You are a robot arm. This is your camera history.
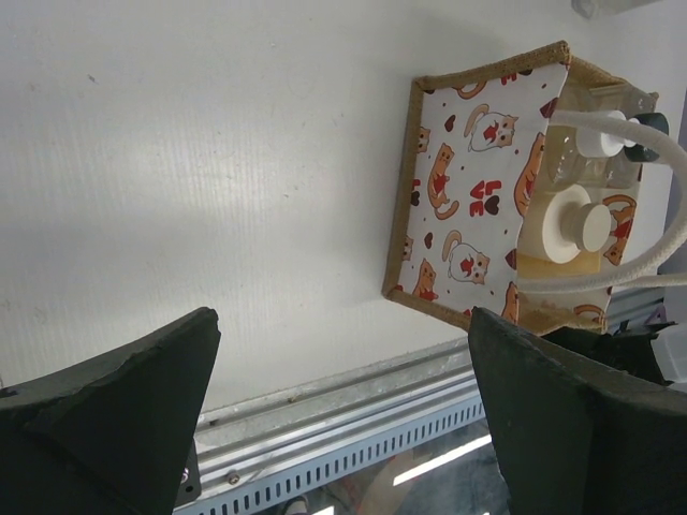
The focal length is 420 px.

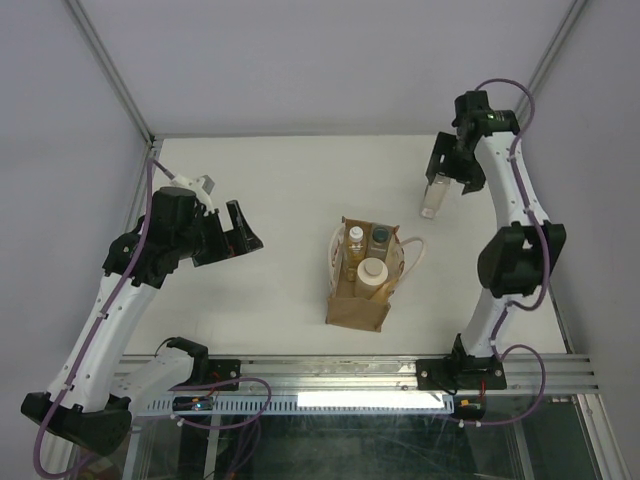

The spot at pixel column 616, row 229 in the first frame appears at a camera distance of 38.2 centimetres.
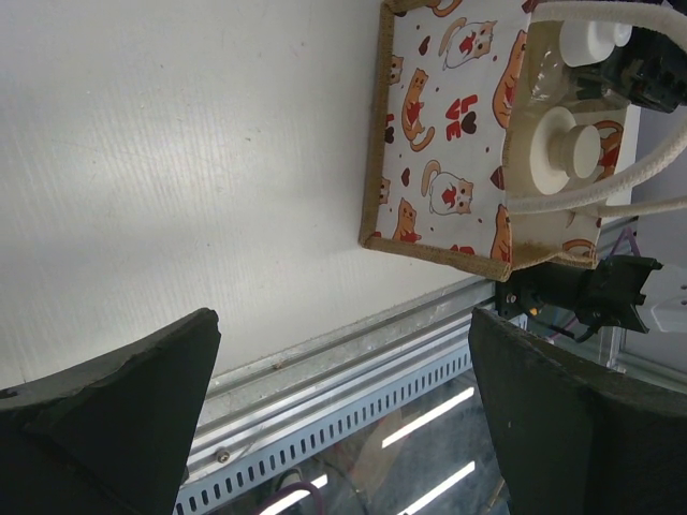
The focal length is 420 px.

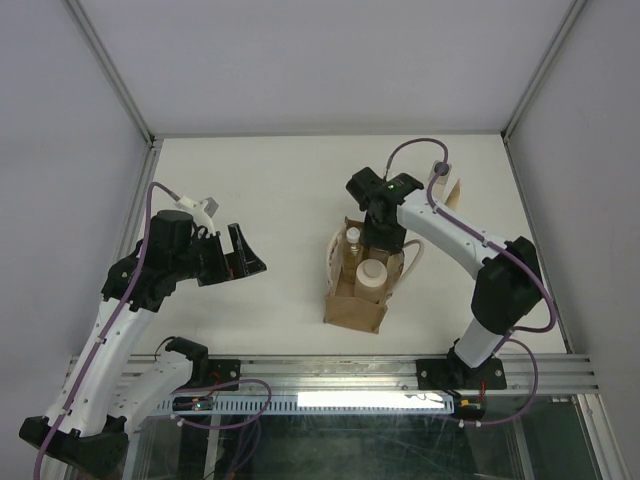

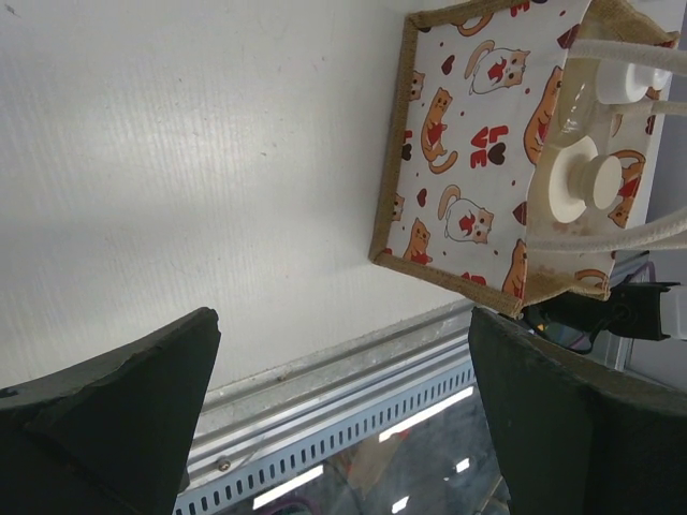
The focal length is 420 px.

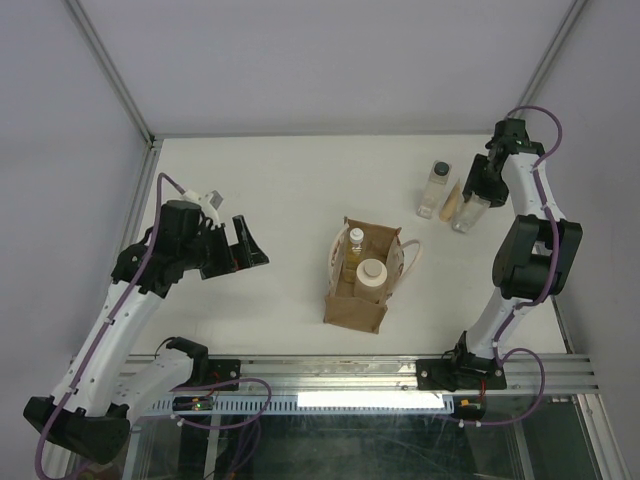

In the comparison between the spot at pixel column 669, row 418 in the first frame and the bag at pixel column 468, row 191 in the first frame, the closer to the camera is the spot at pixel column 669, row 418 in the first frame.
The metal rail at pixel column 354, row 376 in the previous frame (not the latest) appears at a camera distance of 43.0 centimetres.
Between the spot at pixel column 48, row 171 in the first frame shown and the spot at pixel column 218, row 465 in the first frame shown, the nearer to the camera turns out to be the spot at pixel column 48, row 171 in the first frame shown.
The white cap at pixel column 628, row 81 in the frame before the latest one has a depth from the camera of 24.1 centimetres.
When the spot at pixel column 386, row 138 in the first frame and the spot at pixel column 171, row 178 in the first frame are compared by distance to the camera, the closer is the spot at pixel column 171, row 178 in the first frame.
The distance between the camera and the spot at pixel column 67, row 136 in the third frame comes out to 25.7 centimetres.
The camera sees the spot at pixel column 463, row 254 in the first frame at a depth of 34.3 centimetres.
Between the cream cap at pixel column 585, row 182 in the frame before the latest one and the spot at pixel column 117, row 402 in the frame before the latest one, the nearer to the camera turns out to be the spot at pixel column 117, row 402 in the frame before the latest one.
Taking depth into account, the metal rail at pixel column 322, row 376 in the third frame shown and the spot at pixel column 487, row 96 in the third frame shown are 28.5 centimetres apart.
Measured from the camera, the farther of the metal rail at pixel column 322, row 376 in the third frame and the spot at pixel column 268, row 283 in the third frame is the metal rail at pixel column 322, row 376 in the third frame.
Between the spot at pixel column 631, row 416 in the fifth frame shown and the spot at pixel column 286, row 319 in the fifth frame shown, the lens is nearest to the spot at pixel column 631, row 416 in the fifth frame shown.
